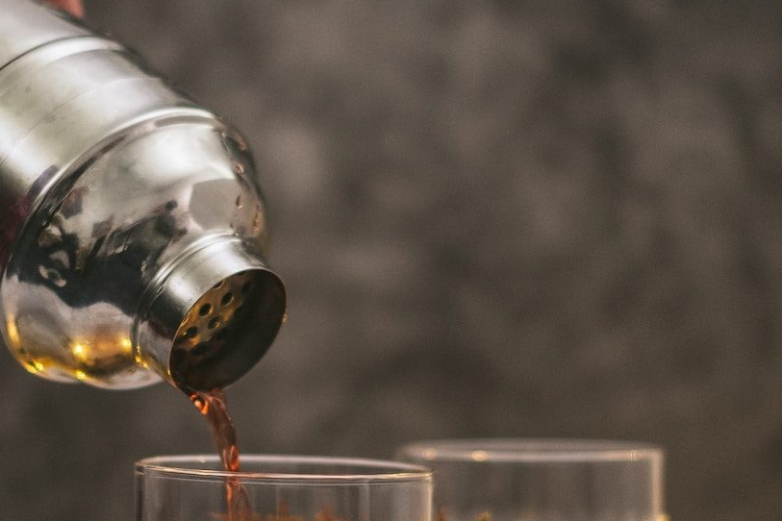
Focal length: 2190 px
1. camera to the shaker strainer cap distance pls
A: 61.0 centimeters
B: 13.0 centimeters
C: 28.2 centimeters
A
2. camera to the cocktail shaker distance pls
A: 29.1 centimeters
B: 60.0 centimeters
B
3. Could a parallel gripper set to 8 centimeters close around the shaker strainer cap?
A: No
B: Yes
B
4. Next, the distance between the cocktail shaker at pixel (36,165) and the shaker strainer cap at pixel (213,315).
A: 6.4 centimeters
B: 13.2 centimeters
C: 27.2 centimeters
D: 3.1 centimeters
A
